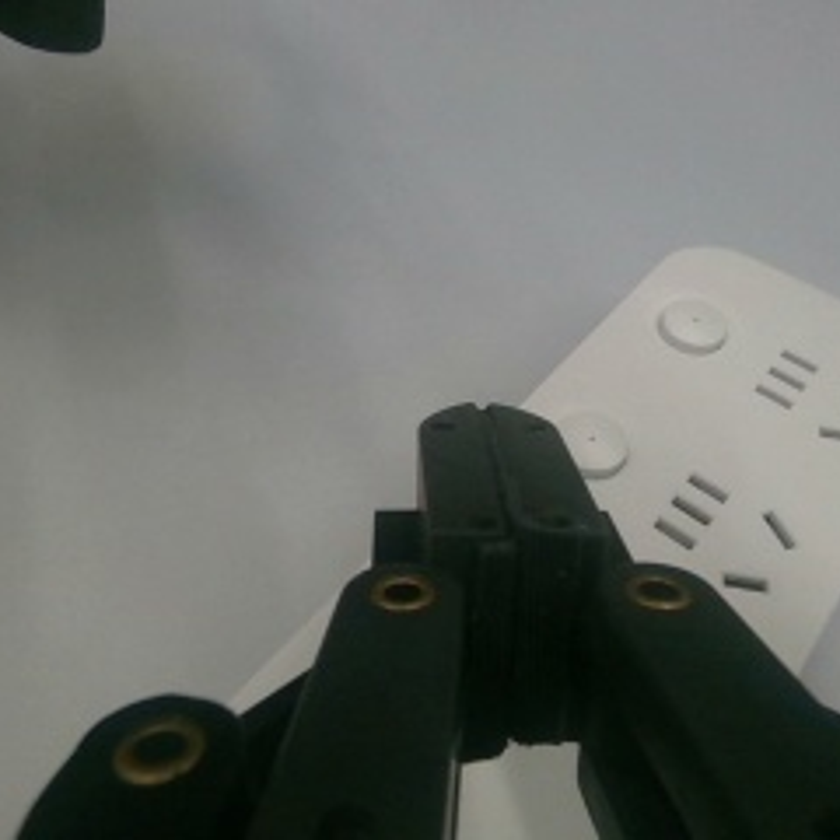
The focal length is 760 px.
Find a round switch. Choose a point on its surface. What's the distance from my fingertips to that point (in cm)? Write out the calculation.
Where the fingertips would meet: at (458, 464), depth ≈ 11.2 cm
Round switch: at (596, 446), depth ≈ 15.0 cm
Ahead = object depth − fingertip depth = 15.0 − 11.2 = 3.8 cm
Right of the fingertips ≈ 3.0 cm
Down from the fingertips ≈ -0.1 cm
Total distance = √(ahead² + right² + down²) = √(3.8² + 3.0² + (-0.1)²) = 4.8 cm
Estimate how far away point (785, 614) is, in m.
0.130
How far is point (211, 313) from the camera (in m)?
0.217
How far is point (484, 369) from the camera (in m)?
0.206
